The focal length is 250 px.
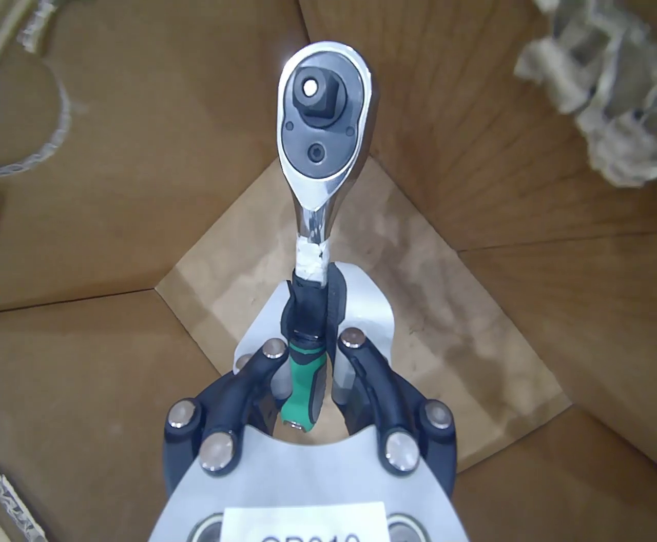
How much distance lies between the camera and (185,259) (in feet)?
0.745

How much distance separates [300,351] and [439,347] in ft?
0.402

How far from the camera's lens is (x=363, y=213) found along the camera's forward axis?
0.190m

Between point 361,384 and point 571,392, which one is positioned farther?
point 571,392

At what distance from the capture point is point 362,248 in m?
0.193

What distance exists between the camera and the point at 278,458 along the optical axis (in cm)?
5.5

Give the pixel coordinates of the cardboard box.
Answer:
(129,205)

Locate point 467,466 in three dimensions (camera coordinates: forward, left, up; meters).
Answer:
(0.192, -0.115, -0.161)

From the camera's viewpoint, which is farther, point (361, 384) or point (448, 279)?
point (448, 279)

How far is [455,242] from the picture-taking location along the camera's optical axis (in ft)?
0.614

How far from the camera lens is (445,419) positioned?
6.4cm

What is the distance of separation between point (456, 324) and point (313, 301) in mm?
126

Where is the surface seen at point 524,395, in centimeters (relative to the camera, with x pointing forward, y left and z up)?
(17.7, -14.9, -9.7)

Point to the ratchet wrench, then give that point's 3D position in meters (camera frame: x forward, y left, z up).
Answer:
(323, 118), at (0.082, 0.000, 0.049)

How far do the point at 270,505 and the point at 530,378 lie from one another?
0.685 feet

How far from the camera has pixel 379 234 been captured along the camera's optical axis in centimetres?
18.8

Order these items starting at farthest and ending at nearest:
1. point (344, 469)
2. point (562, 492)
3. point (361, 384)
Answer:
point (562, 492) → point (361, 384) → point (344, 469)

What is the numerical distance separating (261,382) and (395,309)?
13.9 cm

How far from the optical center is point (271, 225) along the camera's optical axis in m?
0.211
